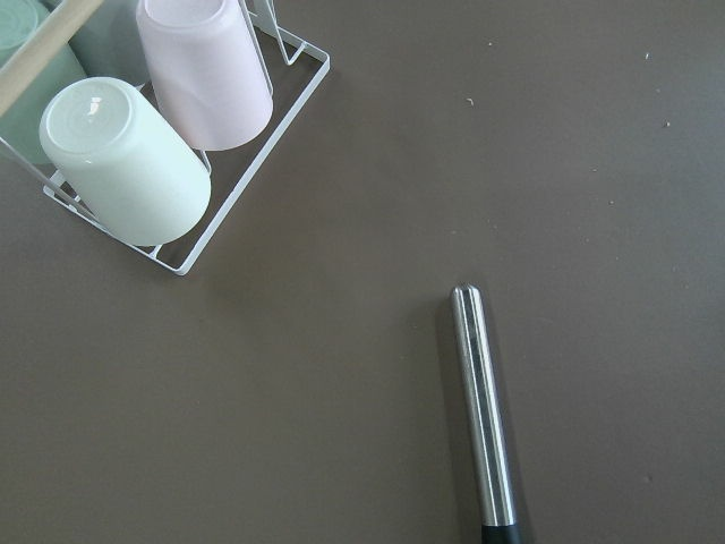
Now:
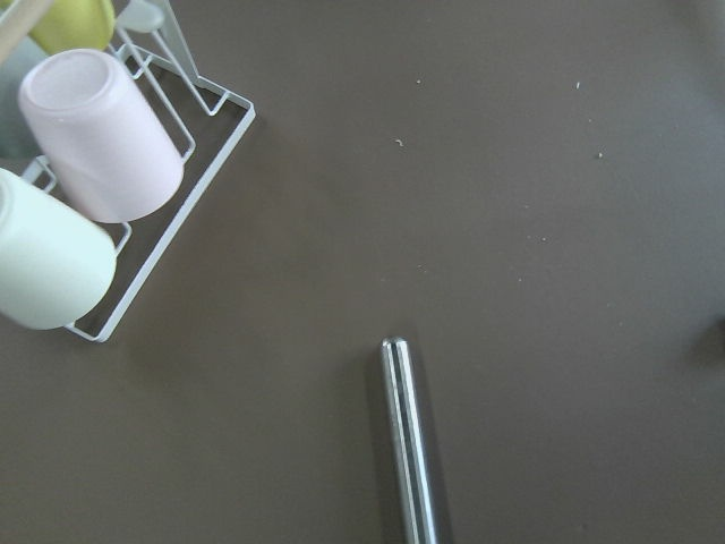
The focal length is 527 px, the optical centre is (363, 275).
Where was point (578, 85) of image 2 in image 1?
[647, 56]
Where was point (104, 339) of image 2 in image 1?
[185, 272]
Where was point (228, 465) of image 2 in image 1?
[300, 399]
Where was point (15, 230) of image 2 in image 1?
[135, 138]
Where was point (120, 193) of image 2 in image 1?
[221, 119]
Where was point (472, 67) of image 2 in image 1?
[544, 29]
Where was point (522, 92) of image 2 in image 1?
[593, 55]
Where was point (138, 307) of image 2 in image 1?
[216, 246]
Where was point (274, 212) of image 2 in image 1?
[348, 161]
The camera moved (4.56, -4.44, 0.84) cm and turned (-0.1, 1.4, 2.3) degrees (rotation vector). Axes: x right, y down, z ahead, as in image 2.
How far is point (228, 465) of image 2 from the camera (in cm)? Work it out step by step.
Match in image 1: (300, 399)
Lens distortion: small
Without the rotation = (300, 399) rotated by (0.1, -1.4, -2.3) degrees = (292, 401)
Disparity in x = 292 - 228 = 64 px
Pixels from centre = 292 - 363 = -71 px
Depth = (focal length · move right - pixels from centre · move ahead) / disparity = (527 · 4.56 - (-71) · 0.84) / 64 = (2403.12 - (-59.64)) / 64 = 2462.76 / 64 = 38.5 cm
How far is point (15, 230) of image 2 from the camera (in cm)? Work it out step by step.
Match in image 1: (135, 138)
Lens distortion: small
Without the rotation = (135, 138) rotated by (0.1, -1.4, -2.3) degrees = (114, 145)
Disparity in x = 114 - 15 = 99 px
Pixels from centre = 114 - 363 = -249 px
Depth = (focal length · move right - pixels from centre · move ahead) / disparity = (527 · 4.56 - (-249) · 0.84) / 99 = (2403.12 - (-209.16)) / 99 = 2612.28 / 99 = 26.4 cm
